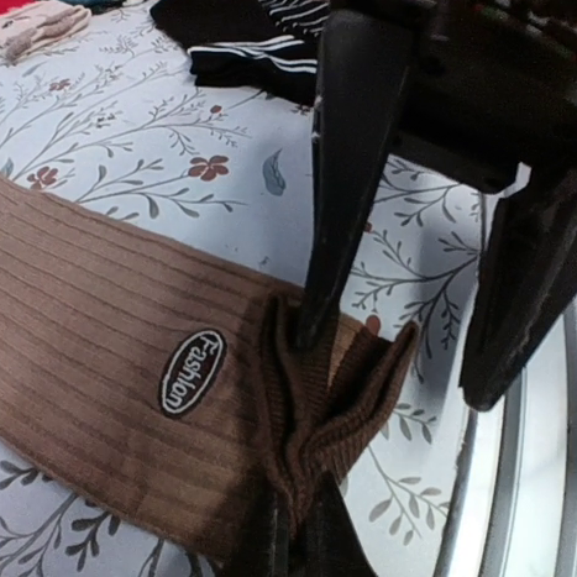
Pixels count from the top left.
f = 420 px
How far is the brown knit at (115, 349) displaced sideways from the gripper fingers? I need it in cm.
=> left 5.2
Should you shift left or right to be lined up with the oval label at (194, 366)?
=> left
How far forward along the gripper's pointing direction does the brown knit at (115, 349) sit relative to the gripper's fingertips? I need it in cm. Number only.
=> 2.9
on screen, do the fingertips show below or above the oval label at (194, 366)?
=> below
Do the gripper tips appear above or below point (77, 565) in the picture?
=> above
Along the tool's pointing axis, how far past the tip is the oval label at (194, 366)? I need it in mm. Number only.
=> 29
